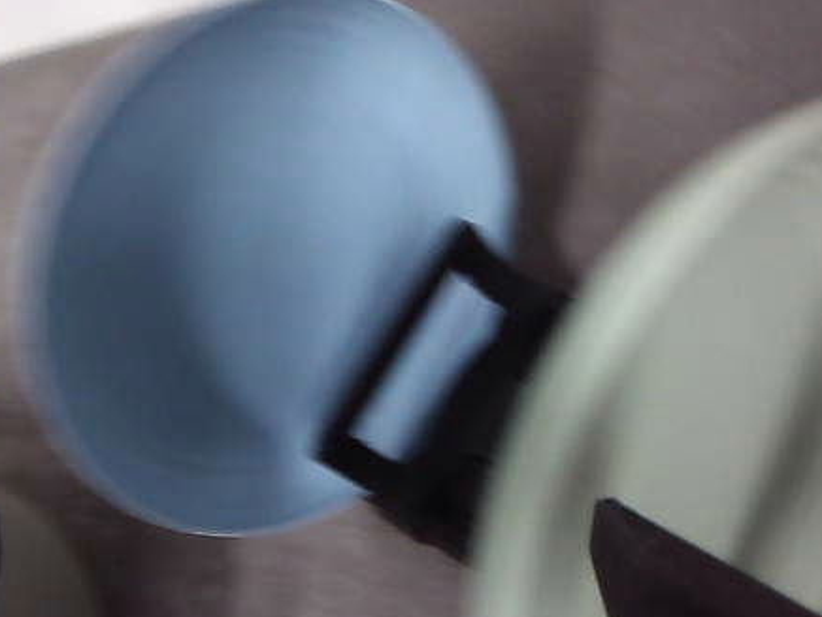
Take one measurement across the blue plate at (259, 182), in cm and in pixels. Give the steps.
Actual size ≈ 19.0 cm
Edge pixels: (103, 493), (390, 2)
Size in pixels = √((390 − 103)² + (493 − 2)²) = 569 px
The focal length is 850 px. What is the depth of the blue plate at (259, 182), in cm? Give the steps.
Distance = focal length × actual size ÷ size in pixels = 850 × 19.0 ÷ 569 = 28.4 cm
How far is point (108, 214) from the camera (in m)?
0.28
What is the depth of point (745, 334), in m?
0.22
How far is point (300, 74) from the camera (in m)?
0.30
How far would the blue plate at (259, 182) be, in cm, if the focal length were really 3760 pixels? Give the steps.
Distance = focal length × actual size ÷ size in pixels = 3760 × 19.0 ÷ 569 = 125.6 cm
